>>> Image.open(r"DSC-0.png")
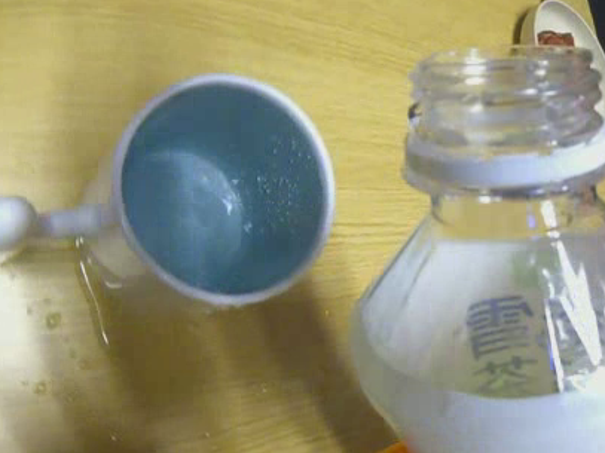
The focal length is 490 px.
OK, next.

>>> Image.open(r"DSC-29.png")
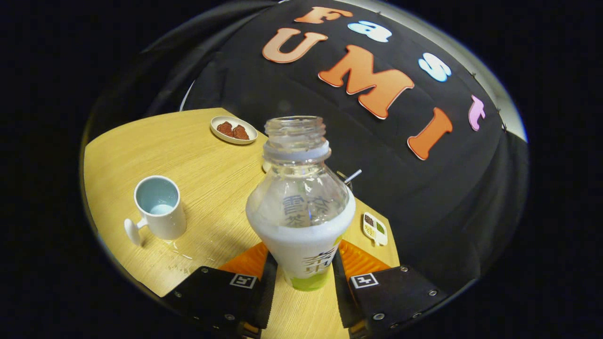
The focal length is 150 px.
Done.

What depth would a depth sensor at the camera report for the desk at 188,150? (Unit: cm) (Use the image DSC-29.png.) 35.6cm
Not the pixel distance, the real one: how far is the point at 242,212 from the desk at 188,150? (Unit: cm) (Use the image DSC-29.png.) 27.3cm
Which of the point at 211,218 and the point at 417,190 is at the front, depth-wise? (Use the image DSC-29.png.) the point at 211,218
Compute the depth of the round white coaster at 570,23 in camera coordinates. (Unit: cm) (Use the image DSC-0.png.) 50.8cm
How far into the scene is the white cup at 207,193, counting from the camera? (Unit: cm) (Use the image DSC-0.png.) 25.5cm
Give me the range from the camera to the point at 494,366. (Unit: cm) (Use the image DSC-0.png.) 6.4cm
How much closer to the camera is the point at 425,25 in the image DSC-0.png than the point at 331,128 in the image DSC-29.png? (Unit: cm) 23.7cm
